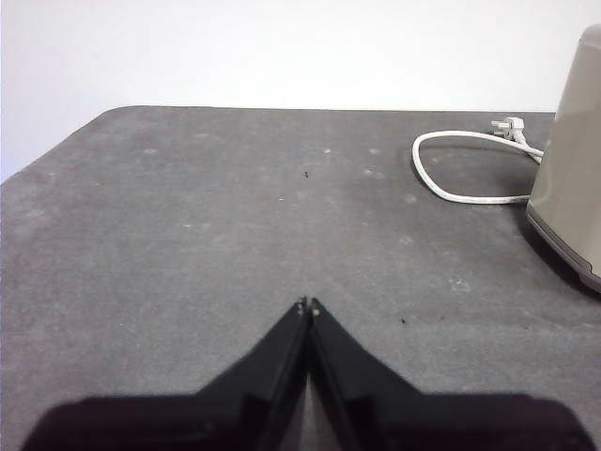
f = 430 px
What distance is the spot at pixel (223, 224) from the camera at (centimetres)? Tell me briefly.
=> It's roughly 41.5 centimeters from the lens.
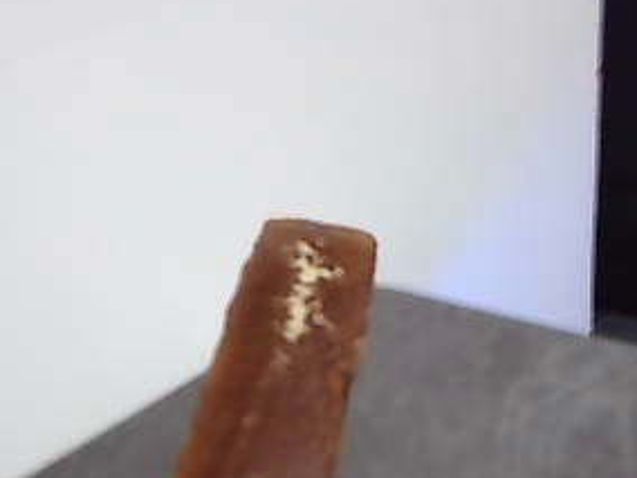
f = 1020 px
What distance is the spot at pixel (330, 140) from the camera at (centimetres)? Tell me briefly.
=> It's roughly 111.4 centimeters from the lens.
